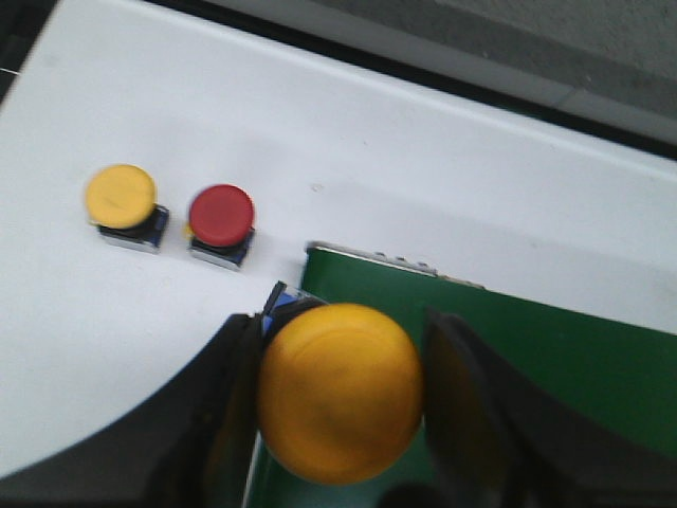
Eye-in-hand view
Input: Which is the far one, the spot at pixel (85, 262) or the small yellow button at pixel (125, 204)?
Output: the spot at pixel (85, 262)
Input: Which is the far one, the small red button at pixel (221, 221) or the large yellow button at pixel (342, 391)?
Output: the small red button
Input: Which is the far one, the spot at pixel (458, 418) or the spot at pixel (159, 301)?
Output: the spot at pixel (159, 301)
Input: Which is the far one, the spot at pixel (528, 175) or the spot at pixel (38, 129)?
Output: the spot at pixel (528, 175)
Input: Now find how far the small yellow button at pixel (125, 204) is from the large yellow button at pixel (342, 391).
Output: 221 millimeters
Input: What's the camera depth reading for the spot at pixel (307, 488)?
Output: 267 millimeters
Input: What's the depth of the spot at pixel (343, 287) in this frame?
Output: 301 millimeters
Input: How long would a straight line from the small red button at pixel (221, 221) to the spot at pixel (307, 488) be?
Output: 148 millimeters
